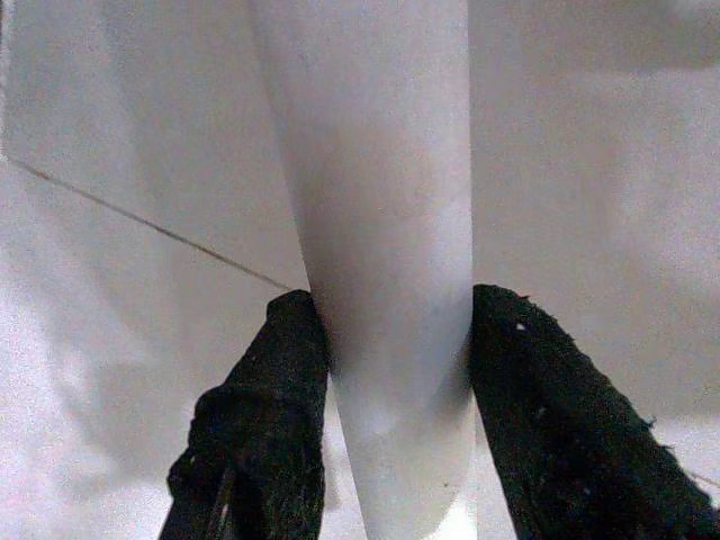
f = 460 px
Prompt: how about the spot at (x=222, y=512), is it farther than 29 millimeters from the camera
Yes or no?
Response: Yes

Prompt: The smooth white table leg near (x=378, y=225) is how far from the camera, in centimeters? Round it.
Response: 7 centimeters

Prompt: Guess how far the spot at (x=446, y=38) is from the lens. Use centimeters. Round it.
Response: 6 centimeters

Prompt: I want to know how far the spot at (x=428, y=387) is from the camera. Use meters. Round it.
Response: 0.09 meters

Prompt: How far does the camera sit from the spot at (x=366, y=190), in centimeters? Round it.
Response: 7 centimeters

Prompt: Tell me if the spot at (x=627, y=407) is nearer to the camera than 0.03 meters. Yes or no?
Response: No

